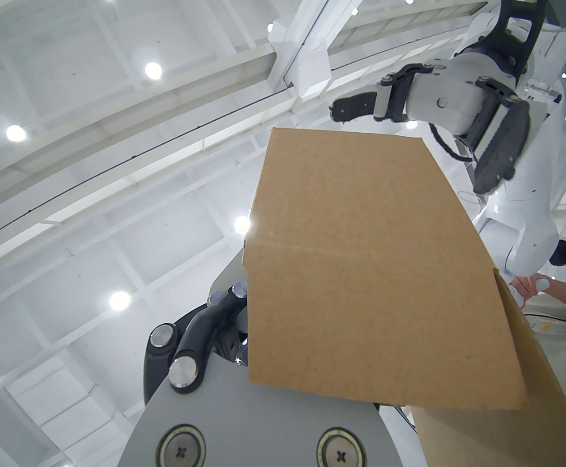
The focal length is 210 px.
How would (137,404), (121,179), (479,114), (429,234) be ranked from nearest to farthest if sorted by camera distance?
1. (429,234)
2. (479,114)
3. (121,179)
4. (137,404)

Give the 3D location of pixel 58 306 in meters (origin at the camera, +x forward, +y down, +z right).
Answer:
(3.080, 1.182, -3.268)

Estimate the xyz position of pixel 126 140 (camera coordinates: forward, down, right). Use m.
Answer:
(3.154, -1.353, -2.228)

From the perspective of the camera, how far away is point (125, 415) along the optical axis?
325.8 cm

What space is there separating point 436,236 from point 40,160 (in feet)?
13.88

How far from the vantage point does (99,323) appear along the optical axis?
3187 mm

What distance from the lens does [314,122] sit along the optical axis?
394.5 cm

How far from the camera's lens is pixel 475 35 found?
0.622 feet

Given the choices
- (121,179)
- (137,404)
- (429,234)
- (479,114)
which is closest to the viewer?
(429,234)

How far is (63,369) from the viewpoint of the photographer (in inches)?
116.63

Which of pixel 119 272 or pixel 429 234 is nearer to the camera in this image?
pixel 429 234

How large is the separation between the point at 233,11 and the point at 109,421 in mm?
6875

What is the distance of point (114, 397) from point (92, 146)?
3925mm

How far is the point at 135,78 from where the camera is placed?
2.98 metres

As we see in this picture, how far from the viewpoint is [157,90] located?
2.79 meters

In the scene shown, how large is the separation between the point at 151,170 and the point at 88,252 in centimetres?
162.1

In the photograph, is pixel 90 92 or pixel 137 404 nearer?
pixel 90 92

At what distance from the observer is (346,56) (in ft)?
12.29

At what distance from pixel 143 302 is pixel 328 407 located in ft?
13.42

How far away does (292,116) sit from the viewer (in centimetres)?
391.7

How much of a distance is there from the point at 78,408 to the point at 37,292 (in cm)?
190.6

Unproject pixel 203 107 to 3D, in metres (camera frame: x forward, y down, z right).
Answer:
(3.430, -1.998, -1.141)
